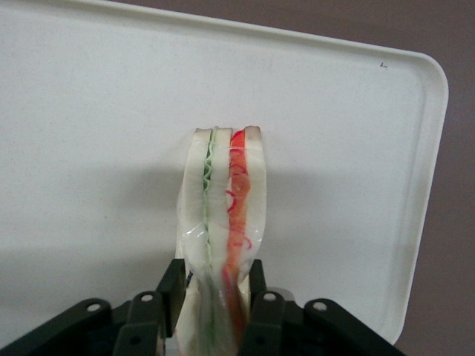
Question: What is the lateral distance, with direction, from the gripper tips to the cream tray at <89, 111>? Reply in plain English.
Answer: About 0.085 m left.

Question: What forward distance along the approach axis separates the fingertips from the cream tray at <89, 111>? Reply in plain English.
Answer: Looks like 0.038 m.

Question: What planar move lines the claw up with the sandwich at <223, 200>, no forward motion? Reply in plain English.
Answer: Correction is 0.003 m right and 0.044 m up.

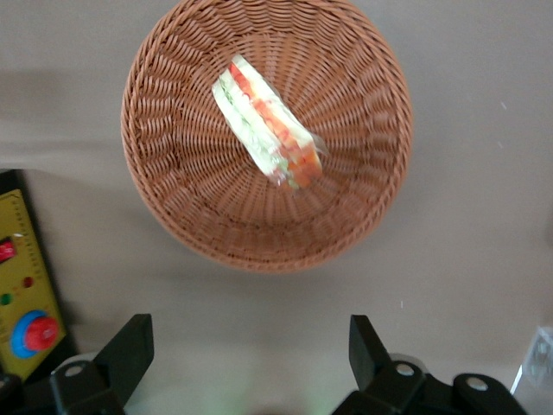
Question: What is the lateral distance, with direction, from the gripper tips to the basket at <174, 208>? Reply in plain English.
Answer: About 0.105 m left.

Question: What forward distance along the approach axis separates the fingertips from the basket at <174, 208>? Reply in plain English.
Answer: Looks like 0.223 m.

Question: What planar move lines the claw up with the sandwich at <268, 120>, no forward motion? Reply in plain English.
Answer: Correction is 0.004 m right and 0.107 m up.

